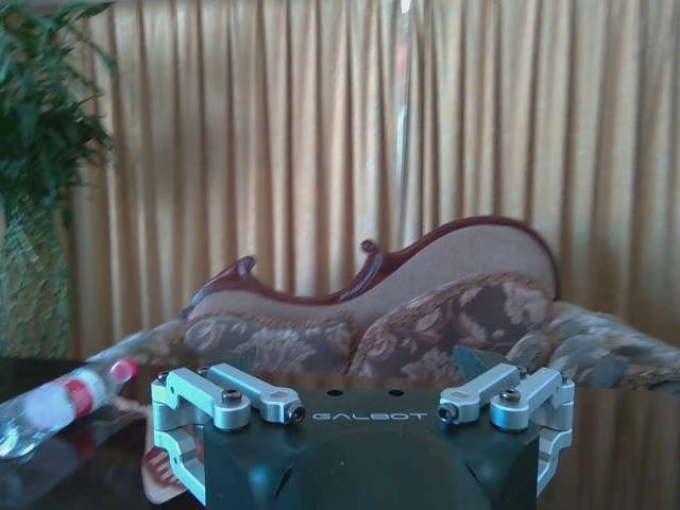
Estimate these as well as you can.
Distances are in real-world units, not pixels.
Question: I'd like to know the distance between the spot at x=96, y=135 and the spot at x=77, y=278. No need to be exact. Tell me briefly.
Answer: roughly 4 feet

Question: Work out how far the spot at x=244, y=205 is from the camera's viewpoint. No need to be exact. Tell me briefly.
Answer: I'd say 8 feet.

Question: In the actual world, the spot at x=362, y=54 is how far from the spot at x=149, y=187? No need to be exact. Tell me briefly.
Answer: I'd say 5 feet.

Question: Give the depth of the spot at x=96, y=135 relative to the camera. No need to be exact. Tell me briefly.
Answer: Somewhere near 7 feet.

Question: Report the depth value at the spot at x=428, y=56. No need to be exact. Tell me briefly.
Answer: Close to 8 feet.

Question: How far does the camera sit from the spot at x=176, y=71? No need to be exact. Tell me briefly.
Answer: I'd say 8 feet.

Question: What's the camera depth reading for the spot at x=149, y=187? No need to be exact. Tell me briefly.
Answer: Roughly 8 feet from the viewpoint.

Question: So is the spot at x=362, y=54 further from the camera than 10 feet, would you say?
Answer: no

